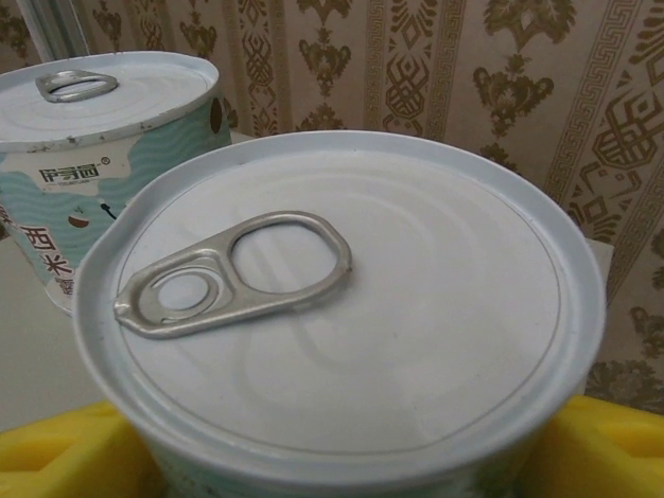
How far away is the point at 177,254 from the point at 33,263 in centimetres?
8.1

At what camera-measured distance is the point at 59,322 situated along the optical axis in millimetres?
133

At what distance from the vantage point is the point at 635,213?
252 millimetres

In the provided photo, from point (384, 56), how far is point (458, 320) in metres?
0.273

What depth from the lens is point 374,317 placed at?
0.063 m

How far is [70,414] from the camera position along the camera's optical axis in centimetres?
7.6

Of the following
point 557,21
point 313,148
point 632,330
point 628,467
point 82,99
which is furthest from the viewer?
point 632,330

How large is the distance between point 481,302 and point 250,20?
35.1 centimetres

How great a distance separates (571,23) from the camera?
0.727ft

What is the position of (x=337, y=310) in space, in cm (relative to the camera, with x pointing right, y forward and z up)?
(0.1, 6.4, -1.0)

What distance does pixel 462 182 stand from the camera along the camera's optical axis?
0.290ft

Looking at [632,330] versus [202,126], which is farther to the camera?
[632,330]

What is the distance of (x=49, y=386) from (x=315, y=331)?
0.097 m

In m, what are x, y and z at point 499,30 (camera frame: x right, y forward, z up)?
(0.099, 0.243, 0.130)

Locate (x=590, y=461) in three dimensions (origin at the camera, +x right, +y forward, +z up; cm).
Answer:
(4.1, 6.4, -3.3)

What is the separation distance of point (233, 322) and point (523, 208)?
58 millimetres

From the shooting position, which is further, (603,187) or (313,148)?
(603,187)

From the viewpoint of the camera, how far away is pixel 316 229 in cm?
7.6

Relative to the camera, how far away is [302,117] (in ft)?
1.193

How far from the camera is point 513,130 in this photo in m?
0.268

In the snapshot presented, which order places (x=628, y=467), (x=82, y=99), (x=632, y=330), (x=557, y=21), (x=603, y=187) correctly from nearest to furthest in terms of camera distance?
(x=628, y=467), (x=82, y=99), (x=557, y=21), (x=603, y=187), (x=632, y=330)

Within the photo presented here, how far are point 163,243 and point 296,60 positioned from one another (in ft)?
0.989

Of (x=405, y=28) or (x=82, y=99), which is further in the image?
(x=405, y=28)
